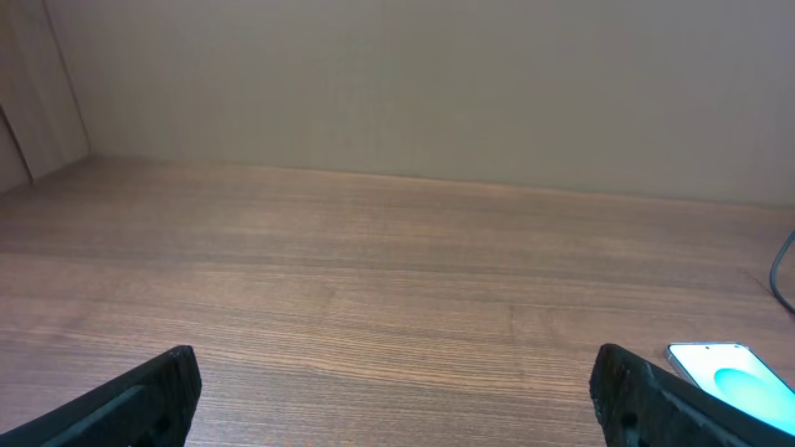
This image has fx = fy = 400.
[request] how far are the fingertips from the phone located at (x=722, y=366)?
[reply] 35.0cm
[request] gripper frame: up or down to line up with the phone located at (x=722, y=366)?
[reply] down
